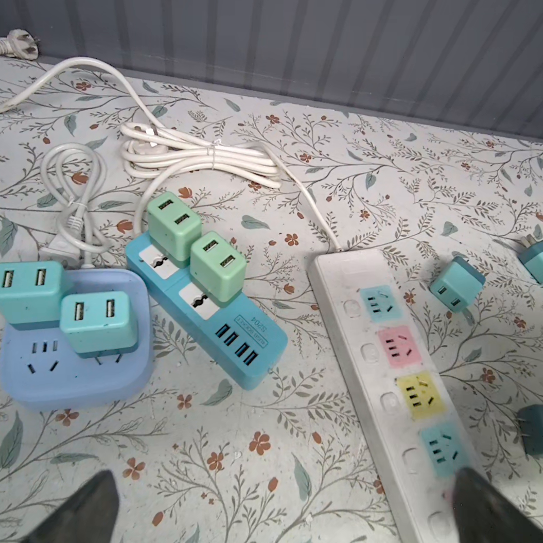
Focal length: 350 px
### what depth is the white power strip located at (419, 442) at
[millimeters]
277 millimetres

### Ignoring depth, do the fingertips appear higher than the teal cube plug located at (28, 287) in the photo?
Nope

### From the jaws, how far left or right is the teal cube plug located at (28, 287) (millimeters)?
Left: 160 millimetres

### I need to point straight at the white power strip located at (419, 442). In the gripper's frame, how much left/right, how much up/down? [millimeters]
Right: 110 millimetres; down: 137 millimetres

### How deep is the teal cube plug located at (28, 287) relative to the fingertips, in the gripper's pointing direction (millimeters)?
138 millimetres

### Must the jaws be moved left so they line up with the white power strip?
Nope

